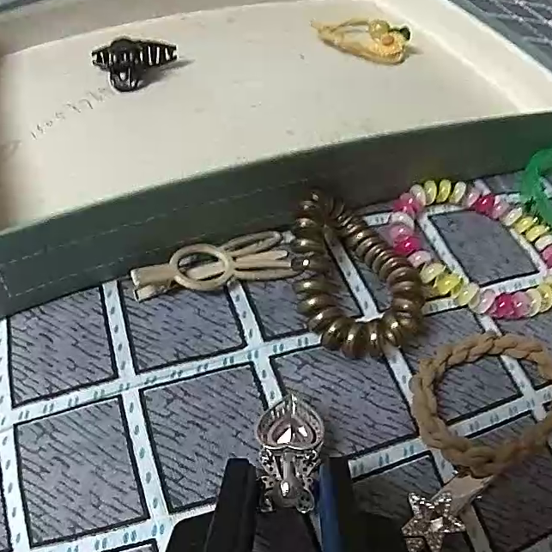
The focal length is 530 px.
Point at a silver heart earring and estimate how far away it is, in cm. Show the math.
Location: (288, 457)
Edge pixels: (279, 504), (297, 397)
Span in pixels = sqrt((297 - 279)^2 + (504 - 397)^2) = 109 px
True span: about 3.0 cm
Depth = focal length * true span / span in pixels = 530 * 3.0 / 109 = 14.6 cm
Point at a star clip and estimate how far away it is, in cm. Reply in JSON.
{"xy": [443, 517], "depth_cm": 13.1}
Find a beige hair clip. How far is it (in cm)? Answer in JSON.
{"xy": [207, 265], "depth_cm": 17.0}
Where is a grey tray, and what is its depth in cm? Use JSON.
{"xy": [144, 252], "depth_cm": 16.3}
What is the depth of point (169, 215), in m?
0.155
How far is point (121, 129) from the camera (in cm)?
20.8
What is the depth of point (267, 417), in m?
0.143
